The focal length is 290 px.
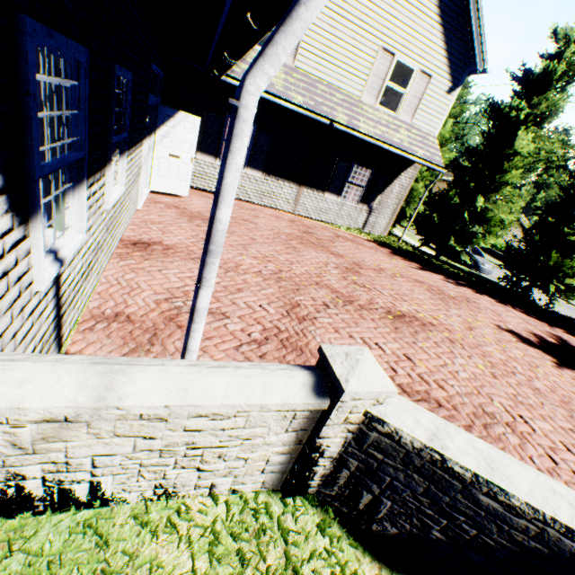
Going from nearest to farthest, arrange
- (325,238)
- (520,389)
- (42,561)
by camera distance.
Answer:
(42,561), (520,389), (325,238)

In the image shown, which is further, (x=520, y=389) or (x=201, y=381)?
(x=520, y=389)

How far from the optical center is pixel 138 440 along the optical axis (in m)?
1.74

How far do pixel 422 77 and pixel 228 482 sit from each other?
13311 millimetres

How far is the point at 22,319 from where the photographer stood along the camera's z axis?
6.35ft

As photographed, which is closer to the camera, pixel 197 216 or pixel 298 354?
pixel 298 354

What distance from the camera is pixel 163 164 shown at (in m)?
8.11

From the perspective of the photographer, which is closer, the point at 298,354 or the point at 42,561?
the point at 42,561

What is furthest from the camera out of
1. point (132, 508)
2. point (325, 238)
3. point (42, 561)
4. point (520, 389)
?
point (325, 238)

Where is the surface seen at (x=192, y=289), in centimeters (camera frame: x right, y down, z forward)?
(-150, 4, 455)

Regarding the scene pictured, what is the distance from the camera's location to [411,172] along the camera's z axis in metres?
12.2

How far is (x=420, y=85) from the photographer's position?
1050cm

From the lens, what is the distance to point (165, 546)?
1968 millimetres

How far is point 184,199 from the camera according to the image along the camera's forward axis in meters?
8.96

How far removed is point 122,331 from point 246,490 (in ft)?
7.14

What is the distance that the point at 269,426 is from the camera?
2.03 metres

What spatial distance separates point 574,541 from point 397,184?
12474mm

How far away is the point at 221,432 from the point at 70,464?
0.87 m

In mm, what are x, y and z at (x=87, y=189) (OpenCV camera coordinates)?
(-2006, -987, 2885)

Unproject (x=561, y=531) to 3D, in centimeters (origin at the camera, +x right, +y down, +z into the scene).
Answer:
(172, 152, 180)

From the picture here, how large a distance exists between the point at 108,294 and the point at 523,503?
4598 mm

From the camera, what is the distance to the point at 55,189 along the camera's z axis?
2.62 meters

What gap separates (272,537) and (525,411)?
4050 mm
